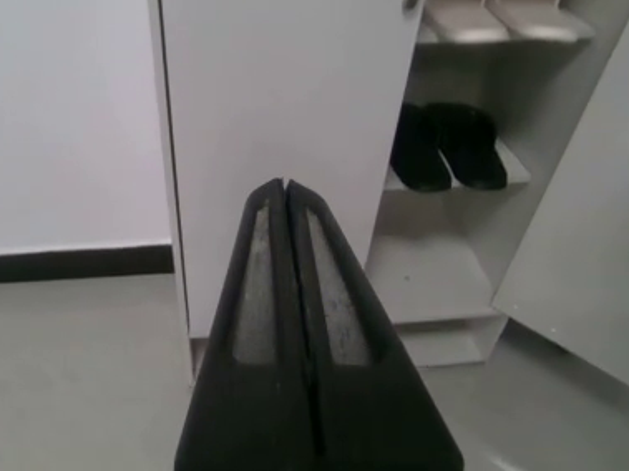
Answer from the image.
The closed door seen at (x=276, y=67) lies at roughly 43.6 centimeters from the camera.
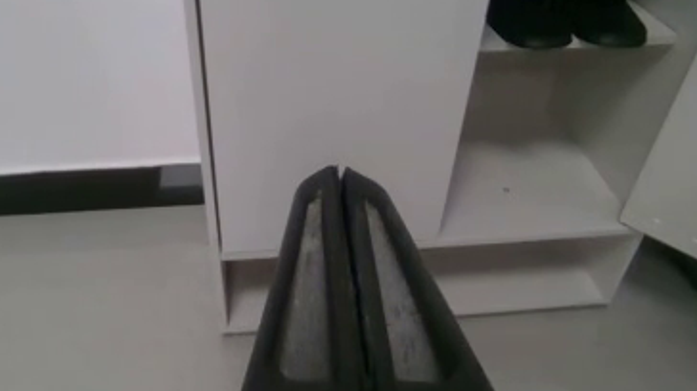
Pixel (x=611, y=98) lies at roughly 68.5 centimeters from the camera.
